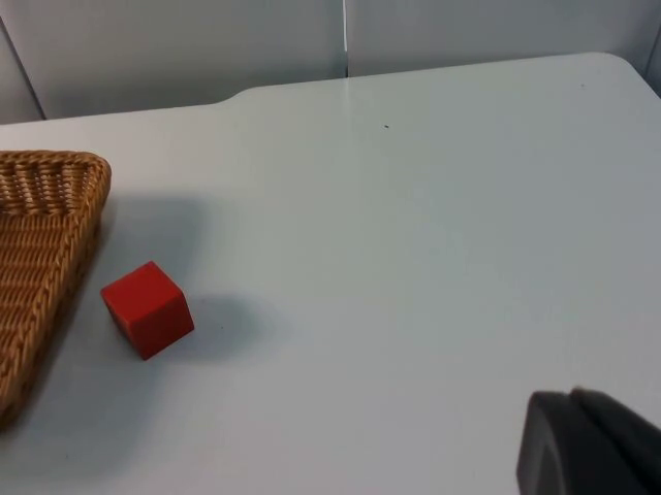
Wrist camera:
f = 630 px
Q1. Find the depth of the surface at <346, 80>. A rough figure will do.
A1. 81 centimeters

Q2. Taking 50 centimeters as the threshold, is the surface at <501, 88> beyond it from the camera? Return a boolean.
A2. true

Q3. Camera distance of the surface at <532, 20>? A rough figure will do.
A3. 80 centimeters

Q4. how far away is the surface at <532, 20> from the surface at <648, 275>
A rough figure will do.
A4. 40 centimeters

